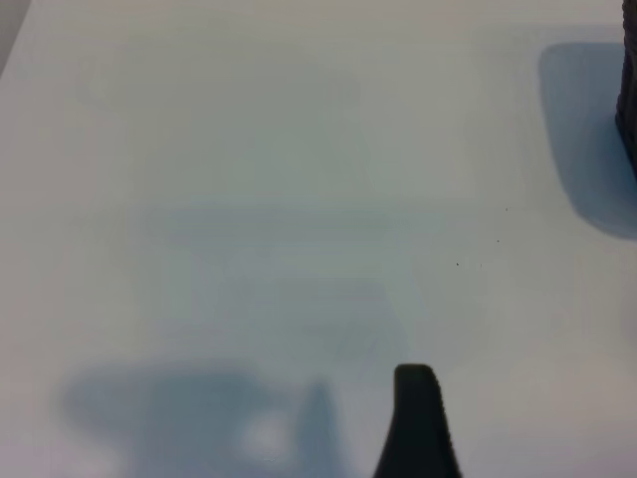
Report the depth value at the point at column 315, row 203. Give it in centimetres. Approximately 30.6 cm.
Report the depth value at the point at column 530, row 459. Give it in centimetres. Approximately 23.7 cm.
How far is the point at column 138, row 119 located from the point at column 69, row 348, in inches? Approximately 6.0 in.
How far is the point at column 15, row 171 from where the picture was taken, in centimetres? Approximately 31.3 cm.
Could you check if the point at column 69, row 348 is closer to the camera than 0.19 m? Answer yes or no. No.
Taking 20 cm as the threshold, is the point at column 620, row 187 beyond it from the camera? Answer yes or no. Yes.
